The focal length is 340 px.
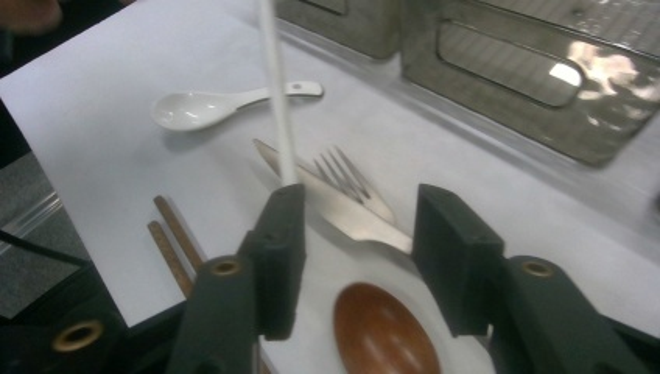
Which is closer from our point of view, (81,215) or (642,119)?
(642,119)

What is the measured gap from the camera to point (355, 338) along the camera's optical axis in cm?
15.9

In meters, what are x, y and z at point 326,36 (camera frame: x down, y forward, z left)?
(-0.134, 0.300, 0.003)

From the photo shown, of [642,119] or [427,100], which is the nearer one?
[642,119]

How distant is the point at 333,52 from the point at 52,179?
0.26 m

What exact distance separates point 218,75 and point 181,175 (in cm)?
10.5

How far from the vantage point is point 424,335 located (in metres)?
0.16

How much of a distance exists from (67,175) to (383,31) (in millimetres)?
275

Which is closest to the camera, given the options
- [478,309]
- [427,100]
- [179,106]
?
[478,309]

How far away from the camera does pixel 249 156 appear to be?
25.0 cm

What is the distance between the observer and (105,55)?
35.2 centimetres

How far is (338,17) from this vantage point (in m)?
0.27

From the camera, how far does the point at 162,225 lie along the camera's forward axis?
0.764 feet

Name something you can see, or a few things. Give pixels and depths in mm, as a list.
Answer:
- fork [351, 183]: 223 mm
- steel knife [335, 206]: 197 mm
- brown wooden spoon [382, 331]: 160 mm

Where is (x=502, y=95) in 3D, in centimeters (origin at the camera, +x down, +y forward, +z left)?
(-5.6, 20.6, -10.5)

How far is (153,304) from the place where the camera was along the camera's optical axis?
205mm

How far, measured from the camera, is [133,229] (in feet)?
0.77

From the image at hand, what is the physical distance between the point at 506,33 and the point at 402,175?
0.316 feet
